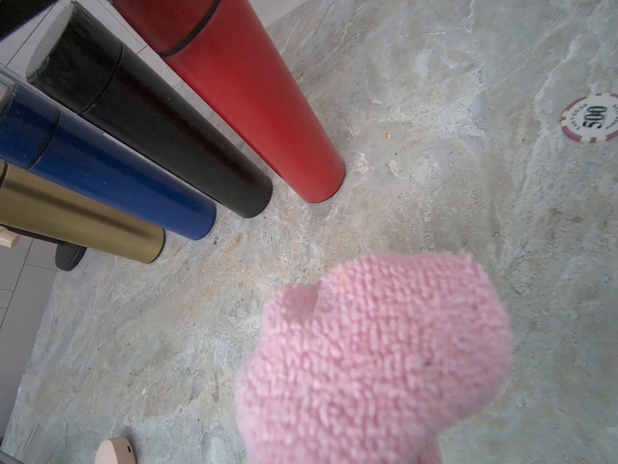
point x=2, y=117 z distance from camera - 21.9 cm
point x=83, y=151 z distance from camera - 26.3 cm
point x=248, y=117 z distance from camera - 20.5 cm
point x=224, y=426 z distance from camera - 28.1 cm
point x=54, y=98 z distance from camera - 19.9 cm
